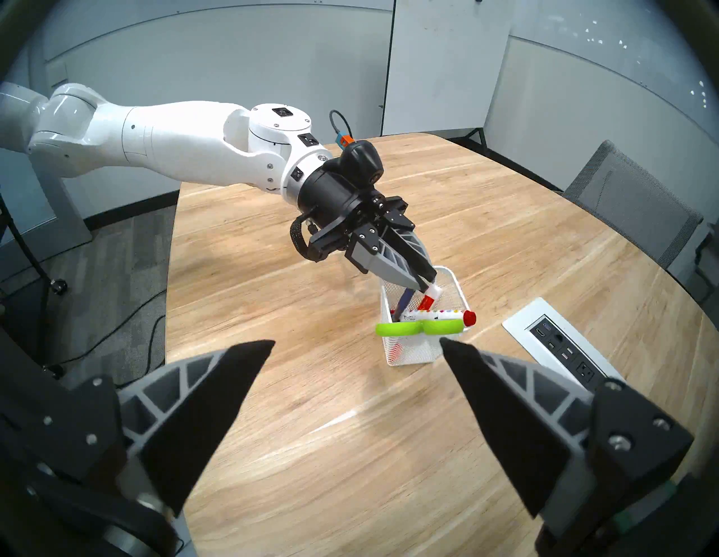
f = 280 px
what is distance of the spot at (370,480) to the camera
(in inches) 10.7
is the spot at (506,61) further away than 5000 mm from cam No.
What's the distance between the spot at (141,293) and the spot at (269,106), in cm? 146.5
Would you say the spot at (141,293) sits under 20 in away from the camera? No.
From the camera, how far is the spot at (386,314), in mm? 325
